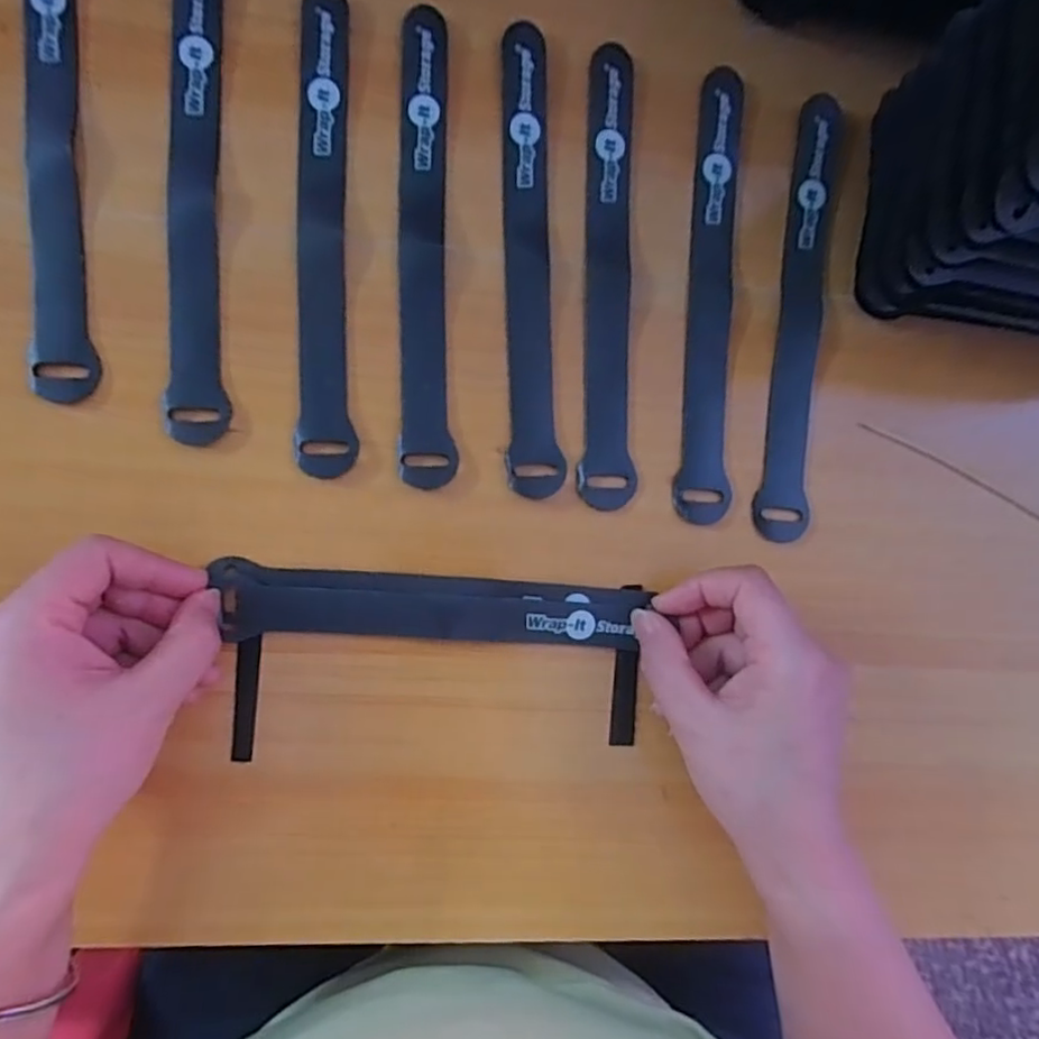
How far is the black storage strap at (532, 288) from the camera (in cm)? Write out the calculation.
Endpoints: (529, 23), (535, 501)
Real span ≈ 21.1 cm
Apparent span = √((535 − 529)² + (501 − 23)²) = 478 px
Focal length ≈ 690 px
Distance from the camera = focal length × real span ÷ apparent span = 690 × 21.1 ÷ 478 = 30.5 cm
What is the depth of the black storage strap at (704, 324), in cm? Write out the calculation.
Endpoints: (713, 69), (701, 526)
Real span ≈ 21.1 cm
Apparent span = √((713 − 701)² + (526 − 69)²) = 457 px
Distance from the camera = focal length × real span ÷ apparent span = 690 × 21.1 ÷ 457 = 31.9 cm
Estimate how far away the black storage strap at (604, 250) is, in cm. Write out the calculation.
Endpoints: (607, 43), (607, 511)
Real span ≈ 21.0 cm
Apparent span = 511 − 43 = 468 px
Distance from the camera = focal length × real span ÷ apparent span = 690 × 21.0 ÷ 468 = 31.0 cm
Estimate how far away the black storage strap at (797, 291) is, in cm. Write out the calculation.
Endpoints: (816, 96), (777, 544)
Real span ≈ 21.2 cm
Apparent span = √((816 − 777)² + (544 − 96)²) = 450 px
Distance from the camera = focal length × real span ÷ apparent span = 690 × 21.2 ÷ 450 = 32.5 cm
